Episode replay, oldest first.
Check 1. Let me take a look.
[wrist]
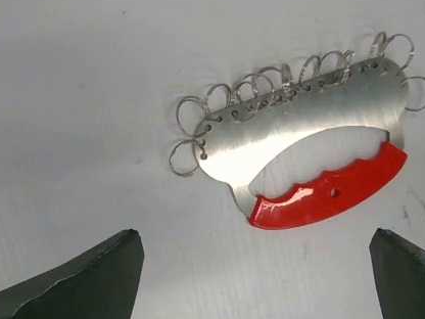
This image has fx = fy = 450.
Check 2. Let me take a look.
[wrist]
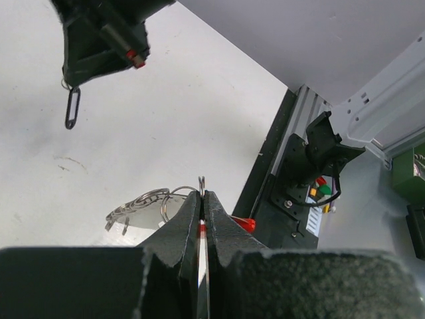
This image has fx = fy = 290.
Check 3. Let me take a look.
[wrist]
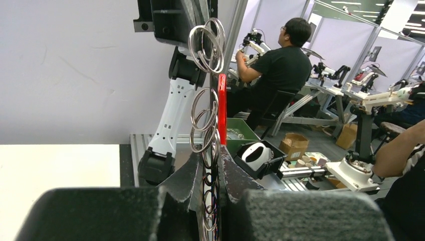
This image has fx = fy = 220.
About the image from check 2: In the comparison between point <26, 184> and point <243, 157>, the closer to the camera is point <26, 184>.
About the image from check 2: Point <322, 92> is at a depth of 777 mm.
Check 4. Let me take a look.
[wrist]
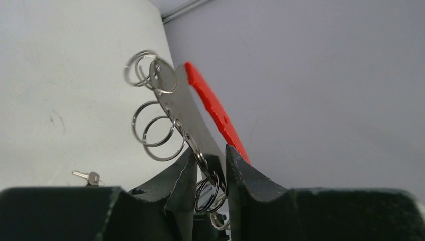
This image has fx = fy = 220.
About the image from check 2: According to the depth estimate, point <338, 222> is 568 mm from the camera.
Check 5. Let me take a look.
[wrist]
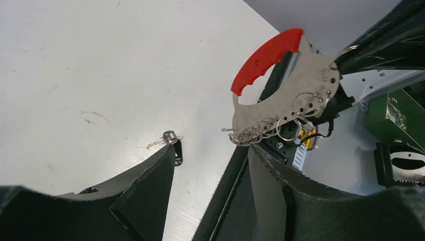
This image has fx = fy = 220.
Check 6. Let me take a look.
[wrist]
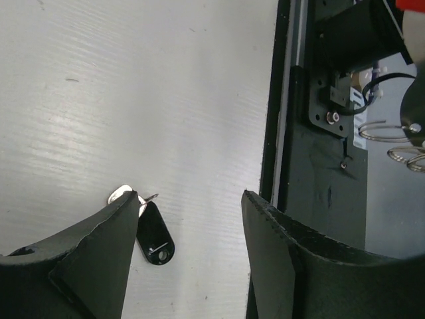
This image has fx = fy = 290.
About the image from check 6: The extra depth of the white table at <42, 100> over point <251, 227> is 44 mm.
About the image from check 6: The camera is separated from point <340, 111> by 327 mm.
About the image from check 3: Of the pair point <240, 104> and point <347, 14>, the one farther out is point <347, 14>.
